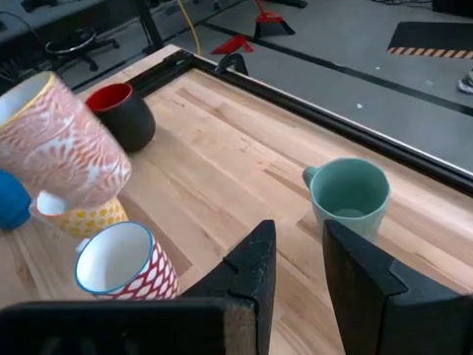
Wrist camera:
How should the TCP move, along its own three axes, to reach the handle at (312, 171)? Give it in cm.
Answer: 4.1 to the right; 8.2 down; 29.7 forward
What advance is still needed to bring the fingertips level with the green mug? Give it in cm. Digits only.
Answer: 28.3
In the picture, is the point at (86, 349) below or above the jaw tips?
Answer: below
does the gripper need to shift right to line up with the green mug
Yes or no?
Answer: yes
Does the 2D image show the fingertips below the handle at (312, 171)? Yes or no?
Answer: yes
